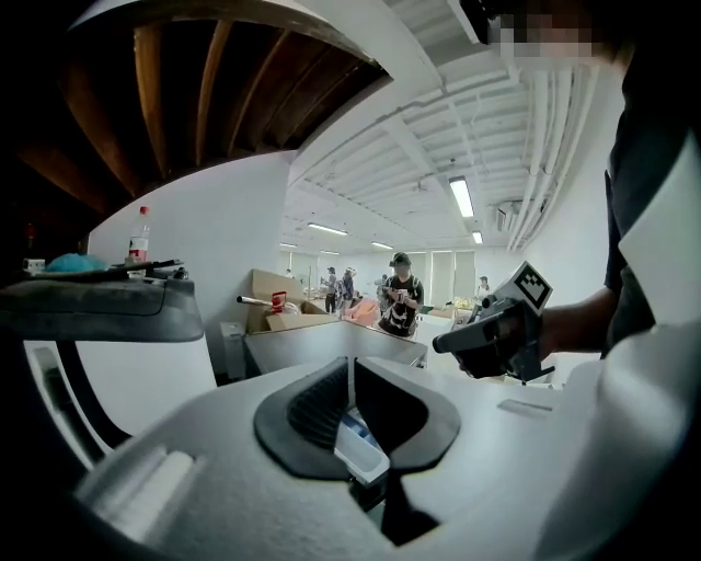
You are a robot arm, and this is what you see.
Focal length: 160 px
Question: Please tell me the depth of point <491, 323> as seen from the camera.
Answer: Roughly 6.4 in.

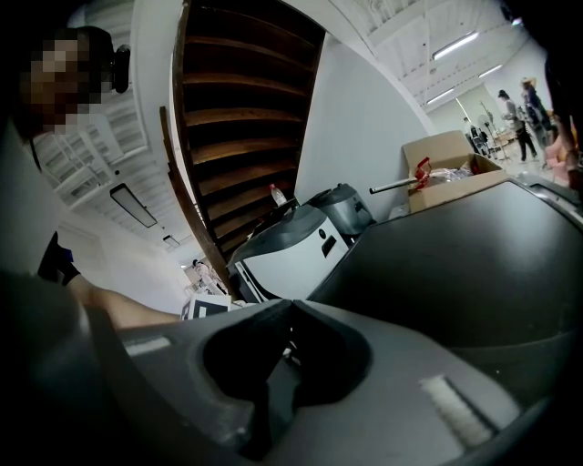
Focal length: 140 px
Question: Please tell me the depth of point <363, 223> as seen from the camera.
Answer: Roughly 43.4 in.

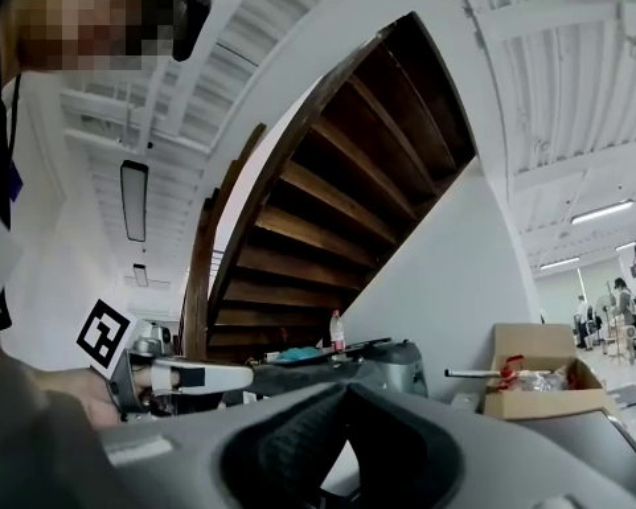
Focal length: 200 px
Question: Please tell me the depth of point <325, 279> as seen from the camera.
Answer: Roughly 65.7 in.

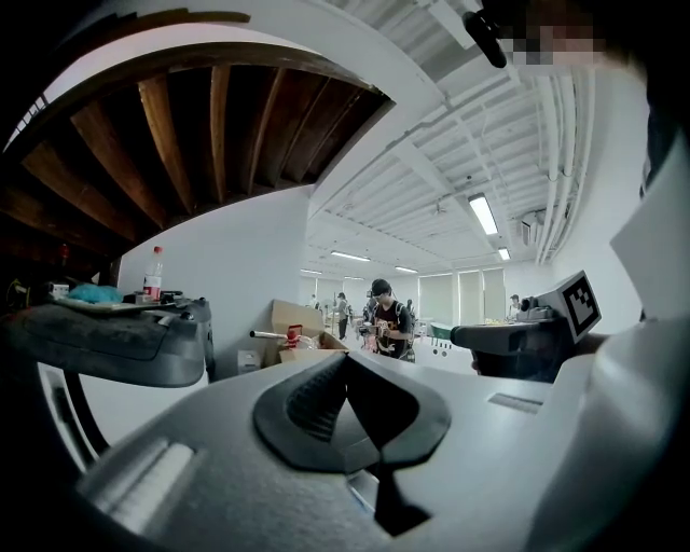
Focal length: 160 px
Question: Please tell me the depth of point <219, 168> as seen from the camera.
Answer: Roughly 34.3 in.

